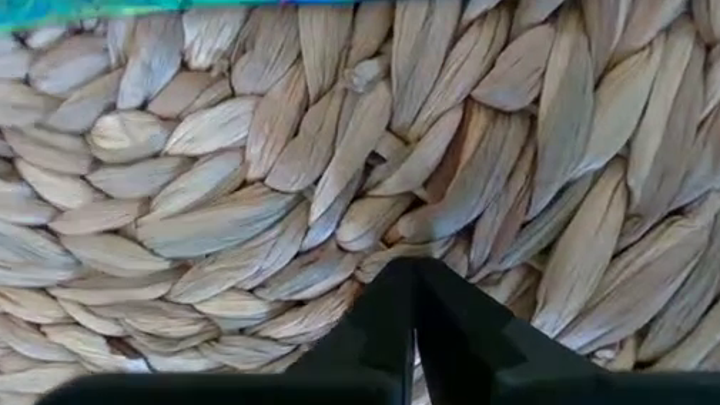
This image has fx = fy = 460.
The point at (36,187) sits 121 mm from the camera.
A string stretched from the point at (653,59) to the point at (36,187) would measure 146 mm.
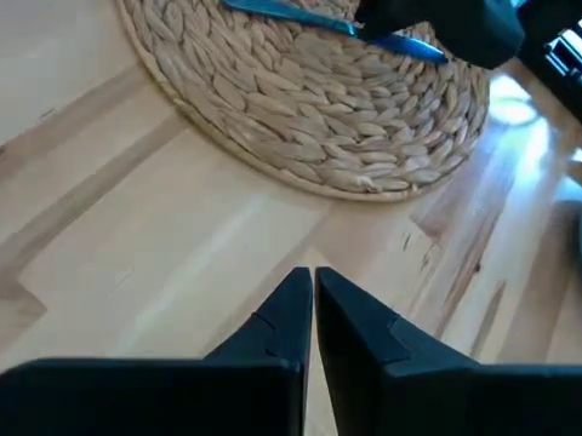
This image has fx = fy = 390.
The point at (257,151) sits 272 mm from the camera.
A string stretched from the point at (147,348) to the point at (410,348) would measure 181 mm.
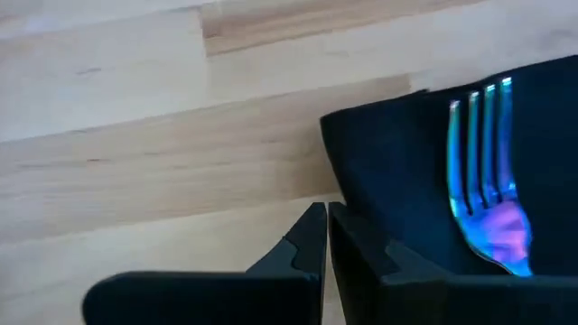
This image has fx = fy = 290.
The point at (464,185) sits 109 mm from the camera.
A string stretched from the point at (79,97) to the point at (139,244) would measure 66 mm.
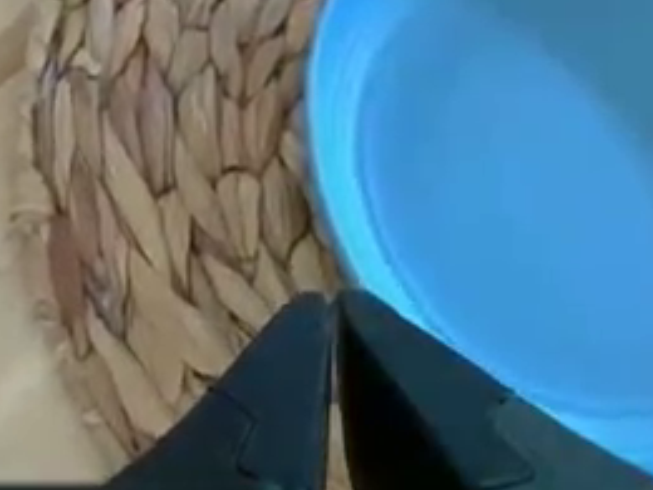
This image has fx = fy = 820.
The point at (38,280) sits 216 mm from the camera.
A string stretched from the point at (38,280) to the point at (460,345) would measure 119 mm.
